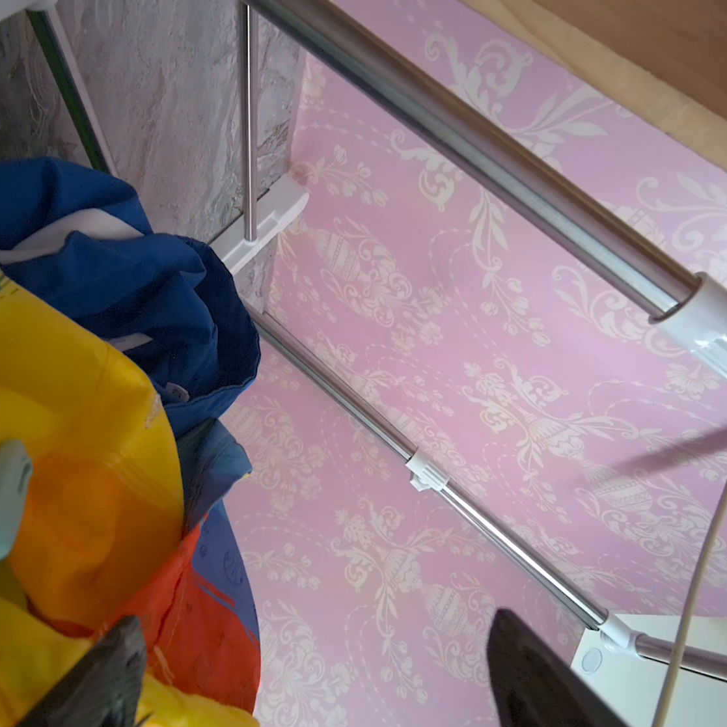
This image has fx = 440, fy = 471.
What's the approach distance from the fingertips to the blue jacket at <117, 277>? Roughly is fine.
The remaining forward travel before the fingers are even with the blue jacket at <117, 277> is 18 centimeters.
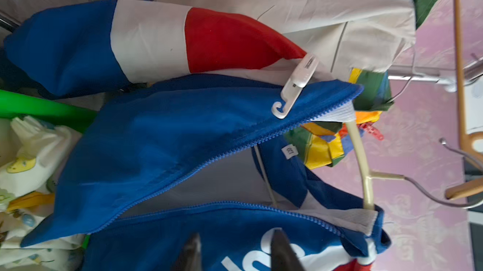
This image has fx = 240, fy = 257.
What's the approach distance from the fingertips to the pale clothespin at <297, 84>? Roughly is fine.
The remaining forward travel before the fingers are even with the pale clothespin at <297, 84> is 13 centimeters.
